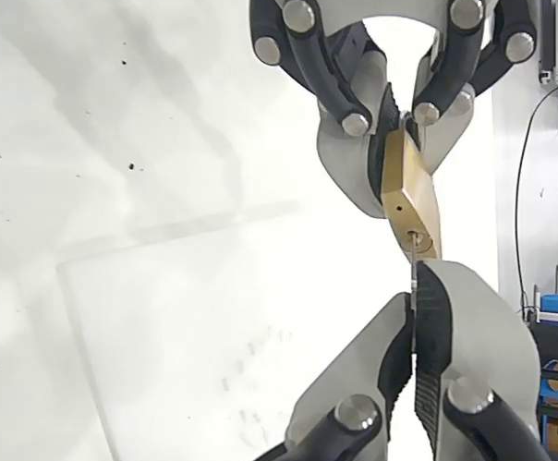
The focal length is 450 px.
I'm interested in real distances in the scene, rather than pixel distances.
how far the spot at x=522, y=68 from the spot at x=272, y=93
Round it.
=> 282 cm.
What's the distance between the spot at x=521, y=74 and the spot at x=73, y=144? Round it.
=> 292 cm.
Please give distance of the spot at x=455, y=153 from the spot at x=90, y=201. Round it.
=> 35 cm.
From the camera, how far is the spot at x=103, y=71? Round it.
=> 21 cm.
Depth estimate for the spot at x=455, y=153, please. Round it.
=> 43 cm.
